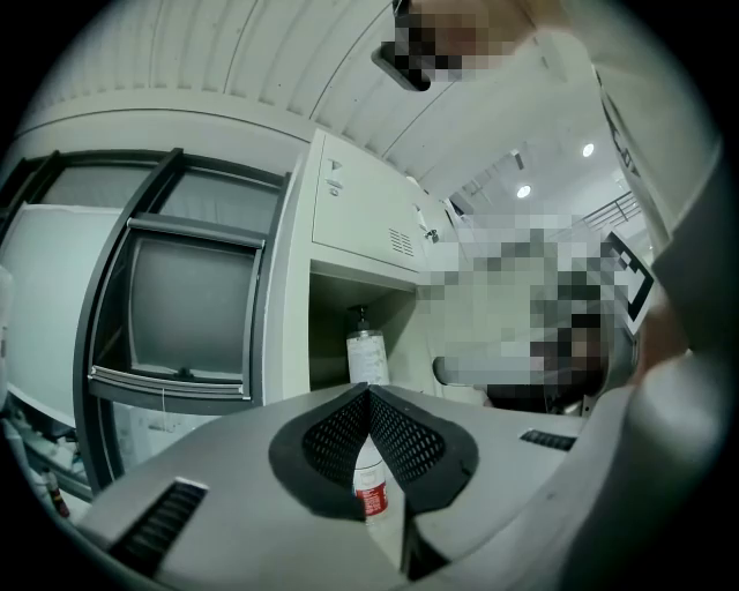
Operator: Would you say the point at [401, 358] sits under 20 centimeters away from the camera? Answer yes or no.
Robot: No.
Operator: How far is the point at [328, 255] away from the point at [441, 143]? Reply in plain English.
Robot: They're about 181.1 centimeters apart.
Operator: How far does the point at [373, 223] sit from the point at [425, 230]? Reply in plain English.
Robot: My estimate is 21.2 centimeters.
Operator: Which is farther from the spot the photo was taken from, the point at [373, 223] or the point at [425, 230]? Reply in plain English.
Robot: Farther: the point at [425, 230]
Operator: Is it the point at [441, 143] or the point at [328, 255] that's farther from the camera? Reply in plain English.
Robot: The point at [441, 143] is the more distant one.
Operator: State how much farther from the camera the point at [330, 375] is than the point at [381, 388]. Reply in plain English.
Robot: 49.3 centimeters farther.
